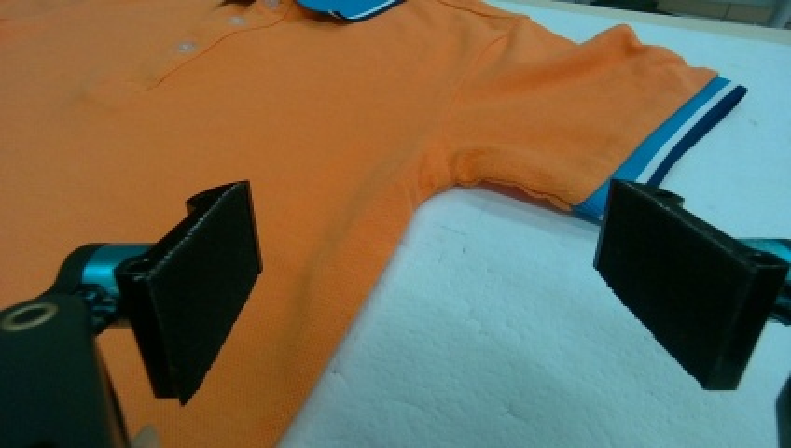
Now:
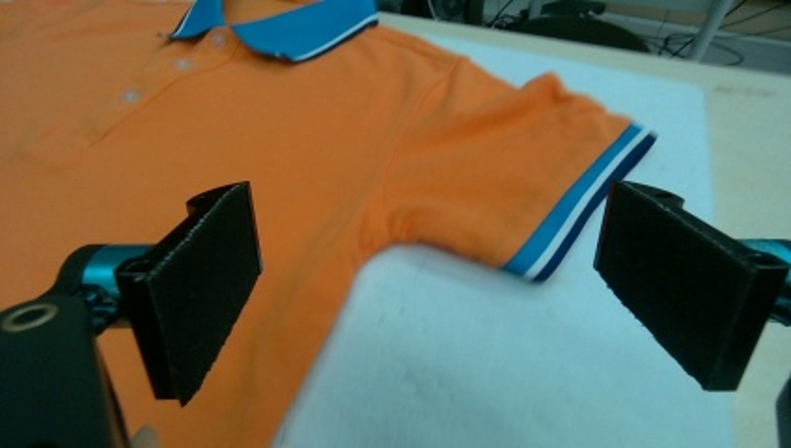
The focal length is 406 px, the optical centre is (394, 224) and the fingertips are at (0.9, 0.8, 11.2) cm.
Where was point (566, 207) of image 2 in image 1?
[647, 152]
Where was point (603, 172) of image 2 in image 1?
[687, 122]
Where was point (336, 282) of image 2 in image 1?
[393, 219]
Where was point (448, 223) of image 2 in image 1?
[515, 164]
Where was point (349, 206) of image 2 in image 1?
[407, 146]
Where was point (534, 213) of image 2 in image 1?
[610, 158]
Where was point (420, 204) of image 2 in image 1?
[483, 147]
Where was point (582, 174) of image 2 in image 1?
[663, 123]
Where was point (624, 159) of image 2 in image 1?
[709, 111]
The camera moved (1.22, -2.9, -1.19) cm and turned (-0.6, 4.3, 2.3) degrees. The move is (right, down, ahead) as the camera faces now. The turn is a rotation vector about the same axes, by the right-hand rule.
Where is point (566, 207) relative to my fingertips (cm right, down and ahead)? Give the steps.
Same point in image 1: (647, 152)
Lens distortion: small
Without the rotation = (647, 152) rotated by (0.6, -4.3, -2.3) degrees = (604, 142)
Parallax in y = 142 - 207 = -65 px
Pixels from centre = 142 - 224 = -82 px
Depth = (focal length × move down - pixels from centre × move ahead) / parallax = (406 × (-2.9) - (-82) × (-1.19)) / (-65) = (-1177.4 - 97.58) / (-65) = -1274.98 / (-65) = 19.6 cm
Right of the camera = (x - centre x) × depth / focal length = (566 - 394) × 19.6 / 406 = 8.3 cm
Down from the camera = (y - centre y) × depth / focal length = (207 - 224) × 19.6 / 406 = -0.8 cm
From the fingertips = (right, down, depth) - fingertips = (8.3, -0.8, 19.6) - (0.9, 0.8, 11.2) = (7.4, -1.6, 8.4) cm
Is that point where the fingertips would close? no
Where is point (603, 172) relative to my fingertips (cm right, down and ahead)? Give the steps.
Same point in image 1: (687, 122)
Lens distortion: small
Without the rotation = (687, 122) rotated by (0.6, -4.3, -2.3) degrees = (640, 112)
Parallax in y = 112 - 172 = -60 px
Pixels from centre = 112 - 224 = -112 px
Depth = (focal length × move down - pixels from centre × move ahead) / parallax = (406 × (-2.9) - (-112) × (-1.19)) / (-60) = (-1177.4 - 133.28) / (-60) = -1310.68 / (-60) = 21.8 cm
Right of the camera = (x - centre x) × depth / focal length = (603 - 394) × 21.8 / 406 = 11.2 cm
Down from the camera = (y - centre y) × depth / focal length = (172 - 224) × 21.8 / 406 = -2.8 cm
From the fingertips = (right, down, depth) - fingertips = (11.2, -2.8, 21.8) - (0.9, 0.8, 11.2) = (10.3, -3.6, 10.6) cm
Is that point where the fingertips would close? no
